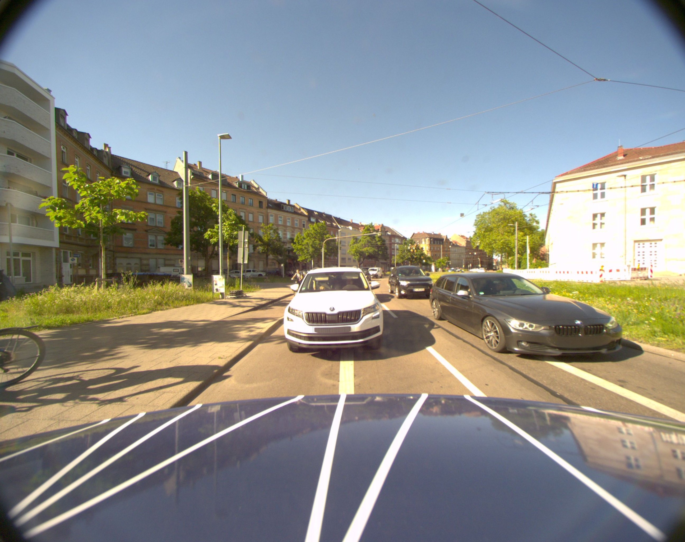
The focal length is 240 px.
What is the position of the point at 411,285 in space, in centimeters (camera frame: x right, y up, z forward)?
(322, -55, 1144)

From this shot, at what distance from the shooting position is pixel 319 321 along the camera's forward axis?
3.94m

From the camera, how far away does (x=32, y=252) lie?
22440 millimetres

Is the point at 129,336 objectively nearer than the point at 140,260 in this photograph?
Yes

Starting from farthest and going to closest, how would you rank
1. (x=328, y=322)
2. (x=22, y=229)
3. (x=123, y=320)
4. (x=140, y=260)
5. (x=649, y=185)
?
(x=140, y=260) → (x=649, y=185) → (x=22, y=229) → (x=123, y=320) → (x=328, y=322)

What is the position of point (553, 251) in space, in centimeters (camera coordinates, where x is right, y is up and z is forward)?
(3448, 368, 3963)

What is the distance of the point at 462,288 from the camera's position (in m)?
6.07

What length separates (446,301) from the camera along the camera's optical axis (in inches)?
246

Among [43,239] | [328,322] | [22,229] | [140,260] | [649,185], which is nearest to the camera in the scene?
[328,322]

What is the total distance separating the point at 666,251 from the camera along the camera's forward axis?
2530 cm

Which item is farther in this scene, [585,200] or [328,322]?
[585,200]

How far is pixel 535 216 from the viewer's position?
5465 cm

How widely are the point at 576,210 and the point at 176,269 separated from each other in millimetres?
56366

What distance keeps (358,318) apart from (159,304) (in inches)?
358

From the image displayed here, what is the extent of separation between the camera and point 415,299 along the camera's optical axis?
1236 cm

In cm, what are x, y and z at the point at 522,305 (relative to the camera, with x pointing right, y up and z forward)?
(348, -61, 469)

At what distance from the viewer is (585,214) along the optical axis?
29.0m

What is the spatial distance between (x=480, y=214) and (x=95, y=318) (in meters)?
70.4

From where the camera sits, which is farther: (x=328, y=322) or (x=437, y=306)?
(x=437, y=306)

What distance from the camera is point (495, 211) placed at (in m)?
55.4

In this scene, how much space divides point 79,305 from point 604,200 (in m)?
44.9

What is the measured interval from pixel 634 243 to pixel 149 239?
214 feet

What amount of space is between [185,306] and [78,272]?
28.8 metres
